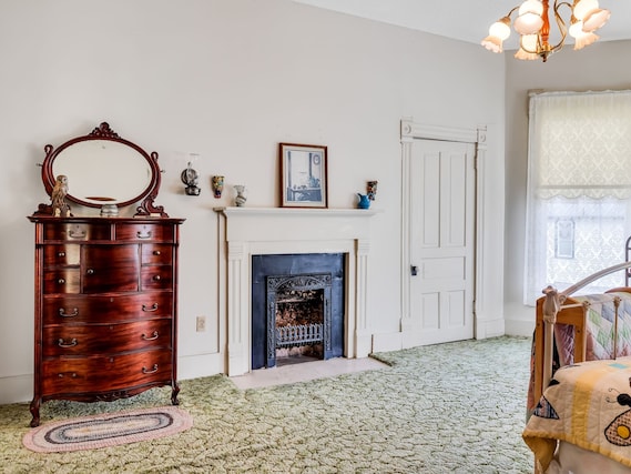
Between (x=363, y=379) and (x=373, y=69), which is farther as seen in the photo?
(x=373, y=69)

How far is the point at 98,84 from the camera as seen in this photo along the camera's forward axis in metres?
3.31

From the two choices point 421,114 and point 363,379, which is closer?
point 363,379

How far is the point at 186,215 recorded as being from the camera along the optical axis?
11.8 ft

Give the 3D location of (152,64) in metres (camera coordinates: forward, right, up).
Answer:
(3.47, -1.19, 1.25)

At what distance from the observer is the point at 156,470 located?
230cm

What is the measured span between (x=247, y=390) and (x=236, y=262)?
0.96 meters

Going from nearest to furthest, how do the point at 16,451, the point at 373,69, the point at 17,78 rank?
the point at 16,451, the point at 17,78, the point at 373,69

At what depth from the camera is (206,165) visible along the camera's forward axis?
3.66 m

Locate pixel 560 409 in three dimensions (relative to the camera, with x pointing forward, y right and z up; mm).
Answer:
(1809, 906, -636)

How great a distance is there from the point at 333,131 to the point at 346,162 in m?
0.29

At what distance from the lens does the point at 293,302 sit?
4.12 m

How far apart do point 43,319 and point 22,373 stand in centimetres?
72

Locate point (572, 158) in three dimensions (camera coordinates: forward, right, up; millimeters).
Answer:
(4892, 2569, 787)

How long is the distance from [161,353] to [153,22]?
2350 millimetres

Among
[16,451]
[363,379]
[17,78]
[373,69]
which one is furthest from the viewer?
[373,69]

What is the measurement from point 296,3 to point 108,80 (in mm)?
1677

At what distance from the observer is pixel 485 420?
9.66ft

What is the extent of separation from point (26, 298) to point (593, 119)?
5203 mm

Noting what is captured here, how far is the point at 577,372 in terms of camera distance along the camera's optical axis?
1.84 m

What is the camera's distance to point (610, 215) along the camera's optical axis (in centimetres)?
481

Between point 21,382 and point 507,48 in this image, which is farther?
point 507,48

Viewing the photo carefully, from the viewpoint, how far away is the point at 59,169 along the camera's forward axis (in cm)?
314
